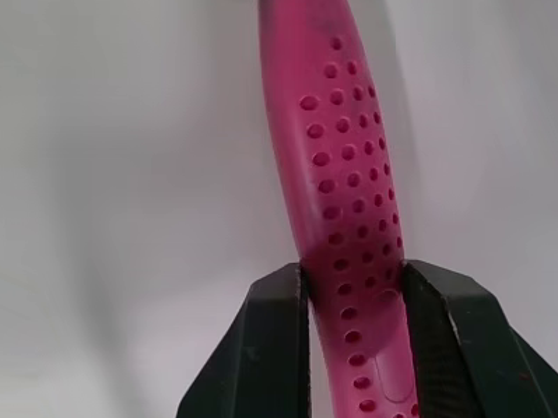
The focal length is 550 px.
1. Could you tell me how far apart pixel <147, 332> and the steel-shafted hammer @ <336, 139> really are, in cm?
Estimated: 5.1 cm.
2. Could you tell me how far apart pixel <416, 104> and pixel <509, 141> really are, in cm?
Estimated: 2.1 cm.
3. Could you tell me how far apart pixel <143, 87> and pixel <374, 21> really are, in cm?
Estimated: 4.3 cm.
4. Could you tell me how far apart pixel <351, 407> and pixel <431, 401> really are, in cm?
Estimated: 2.2 cm.
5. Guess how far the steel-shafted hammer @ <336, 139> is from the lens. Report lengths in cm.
The camera is 9.3 cm from the steel-shafted hammer @ <336, 139>.
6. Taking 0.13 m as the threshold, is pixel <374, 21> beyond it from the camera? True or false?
False
